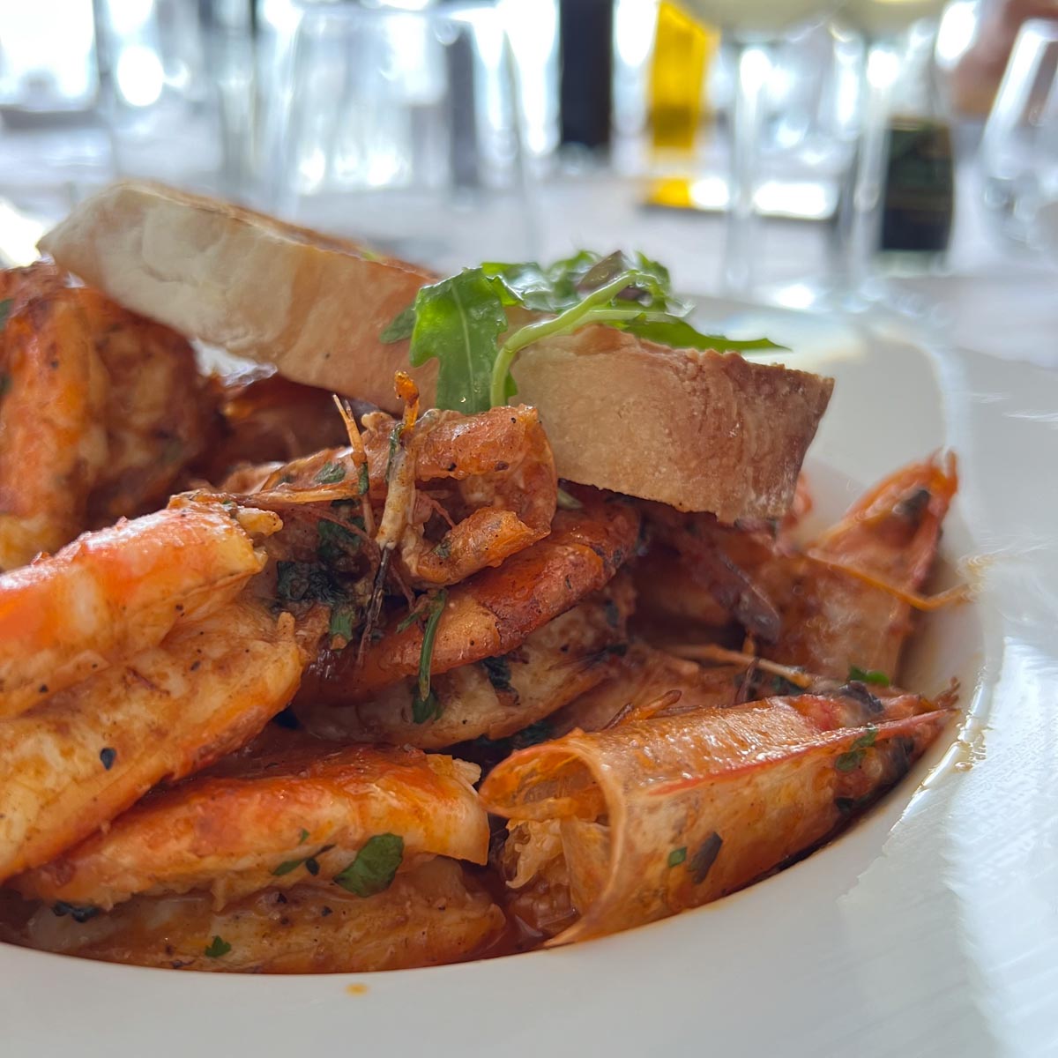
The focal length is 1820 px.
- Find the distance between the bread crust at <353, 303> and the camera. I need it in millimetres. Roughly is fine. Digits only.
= 289
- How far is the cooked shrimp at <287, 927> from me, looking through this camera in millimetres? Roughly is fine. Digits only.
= 242
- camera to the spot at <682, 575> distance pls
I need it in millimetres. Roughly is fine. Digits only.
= 299
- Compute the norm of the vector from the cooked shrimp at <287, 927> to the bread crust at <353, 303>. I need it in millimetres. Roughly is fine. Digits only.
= 100
